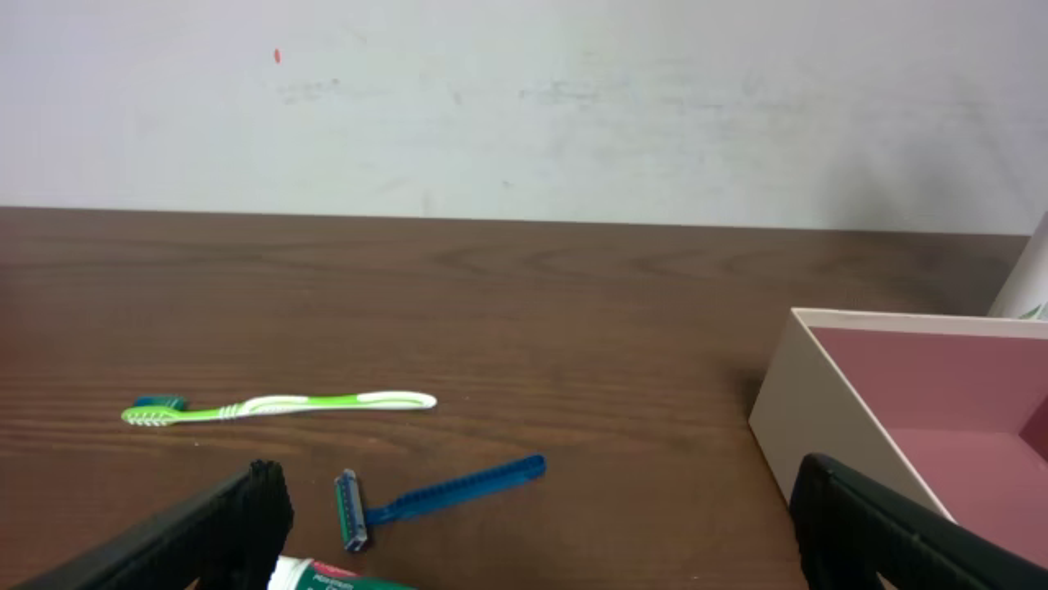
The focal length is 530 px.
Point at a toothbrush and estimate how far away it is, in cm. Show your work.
Position in the image: (158, 410)
Endpoints: (123, 412), (434, 405)
Span in the image = √((434 − 123)² + (412 − 405)²) = 311 px
Actual span ≈ 19.2 cm
Distance from the camera = focal length × actual span / span in the image = 530 × 19.2 / 311 = 32.7 cm
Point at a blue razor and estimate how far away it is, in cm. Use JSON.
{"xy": [431, 499], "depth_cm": 28.5}
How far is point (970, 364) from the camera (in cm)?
33.0
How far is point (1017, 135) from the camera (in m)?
0.61
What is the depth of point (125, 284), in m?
0.46
